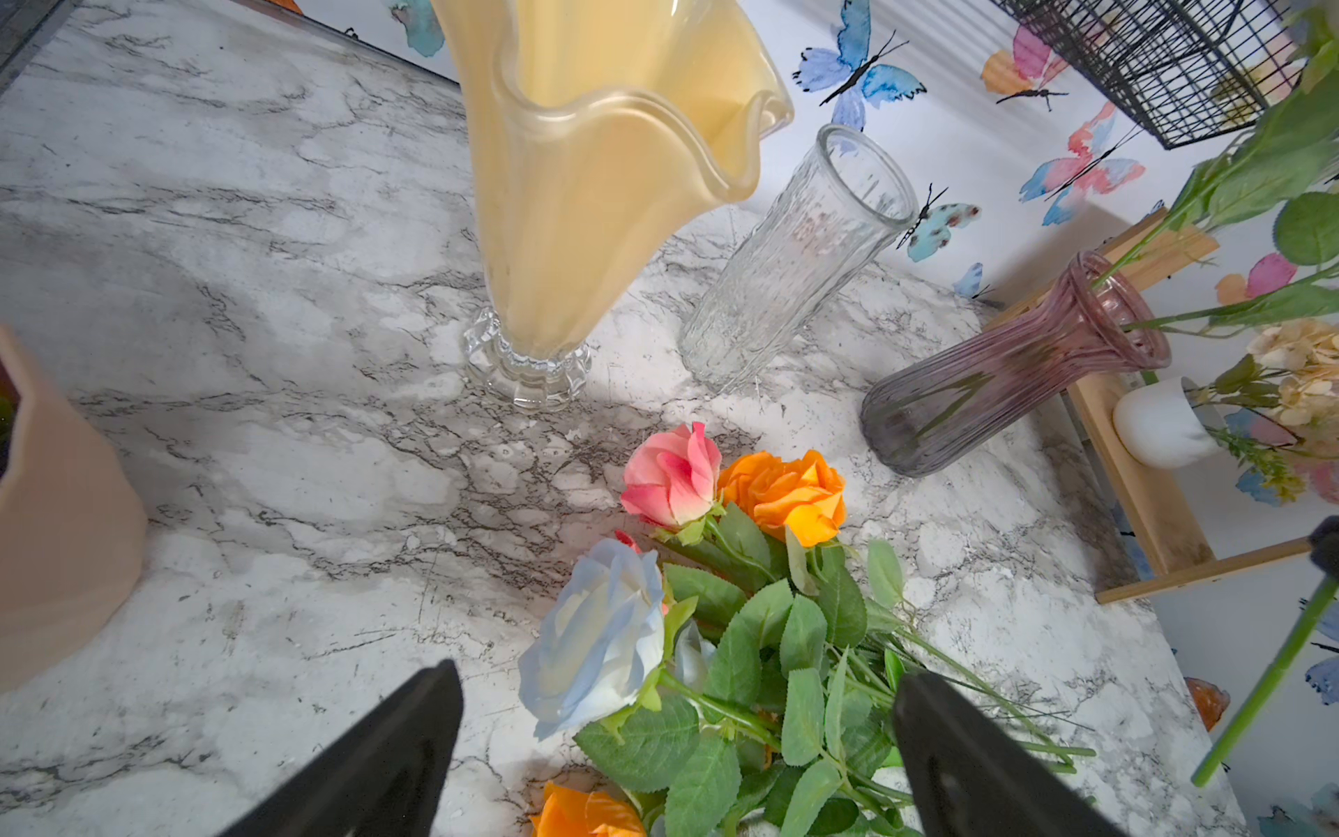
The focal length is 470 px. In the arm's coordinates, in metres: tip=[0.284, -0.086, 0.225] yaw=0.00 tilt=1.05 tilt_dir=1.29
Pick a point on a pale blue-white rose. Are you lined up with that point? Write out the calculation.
Pale blue-white rose: at (597, 649)
Spot straight below the gripper: (554, 703)
Offset right in the image ≈ 0.013 m
Offset up in the image ≈ 0.017 m
Image right, in the arm's axes = (cos(yaw), sin(yaw)) = (cos(0.00), sin(0.00)) = (1.000, 0.000)
Image up, in the arm's axes = (-sin(yaw), cos(yaw)) = (0.000, 1.000)
Move = offset right · image right + offset up · image up = 0.013 · (1.000, 0.000) + 0.017 · (0.000, 1.000) = (0.013, 0.017) m
Goal = tip + move = (0.284, -0.086) + (0.013, 0.017) = (0.297, -0.069) m
Length of the move = √(0.013² + 0.017²) = 0.021 m
Lined up (within 0.02 m)? 0.021 ≥ 0.02, so no
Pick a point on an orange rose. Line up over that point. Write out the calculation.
Orange rose: at (788, 495)
Spot straight below the gripper: (554, 703)
Offset right in the image ≈ 0.132 m
Offset up in the image ≈ 0.104 m
Image right, in the arm's axes = (cos(yaw), sin(yaw)) = (cos(0.00), sin(0.00)) = (1.000, 0.000)
Image up, in the arm's axes = (-sin(yaw), cos(yaw)) = (0.000, 1.000)
Move = offset right · image right + offset up · image up = 0.132 · (1.000, 0.000) + 0.104 · (0.000, 1.000) = (0.132, 0.104) m
Goal = tip + move = (0.284, -0.086) + (0.132, 0.104) = (0.416, 0.018) m
Length of the move = √(0.132² + 0.104²) = 0.168 m
Lined up before moving (within 0.02 m)? 0.168 ≥ 0.02, so no
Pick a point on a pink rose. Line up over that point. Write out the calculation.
Pink rose: at (671, 472)
Spot straight below the gripper: (554, 703)
Offset right in the image ≈ 0.056 m
Offset up in the image ≈ 0.106 m
Image right, in the arm's axes = (cos(yaw), sin(yaw)) = (cos(0.00), sin(0.00)) = (1.000, 0.000)
Image up, in the arm's axes = (-sin(yaw), cos(yaw)) = (0.000, 1.000)
Move = offset right · image right + offset up · image up = 0.056 · (1.000, 0.000) + 0.106 · (0.000, 1.000) = (0.056, 0.106) m
Goal = tip + move = (0.284, -0.086) + (0.056, 0.106) = (0.340, 0.020) m
Length of the move = √(0.056² + 0.106²) = 0.120 m
Lined up before moving (within 0.02 m)? 0.120 ≥ 0.02, so no
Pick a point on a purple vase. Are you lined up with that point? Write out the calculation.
Purple vase: at (936, 408)
Spot straight below the gripper: (554, 703)
Offset right in the image ≈ 0.313 m
Offset up in the image ≈ 0.214 m
Image right, in the arm's axes = (cos(yaw), sin(yaw)) = (cos(0.00), sin(0.00)) = (1.000, 0.000)
Image up, in the arm's axes = (-sin(yaw), cos(yaw)) = (0.000, 1.000)
Move = offset right · image right + offset up · image up = 0.313 · (1.000, 0.000) + 0.214 · (0.000, 1.000) = (0.313, 0.214) m
Goal = tip + move = (0.284, -0.086) + (0.313, 0.214) = (0.597, 0.128) m
Length of the move = √(0.313² + 0.214²) = 0.379 m
Lined up (within 0.02 m)? 0.379 ≥ 0.02, so no
